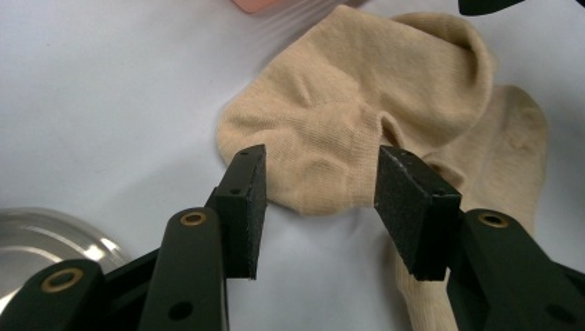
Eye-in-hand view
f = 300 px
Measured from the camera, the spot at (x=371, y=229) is 13.5 centimetres away.
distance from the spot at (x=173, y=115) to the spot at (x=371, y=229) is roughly 10.1 centimetres
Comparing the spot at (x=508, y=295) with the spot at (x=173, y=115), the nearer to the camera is the spot at (x=508, y=295).
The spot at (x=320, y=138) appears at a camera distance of 11.9 centimetres.
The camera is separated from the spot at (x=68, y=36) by 12.5 centimetres.
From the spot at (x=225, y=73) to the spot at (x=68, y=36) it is 6.6 centimetres.
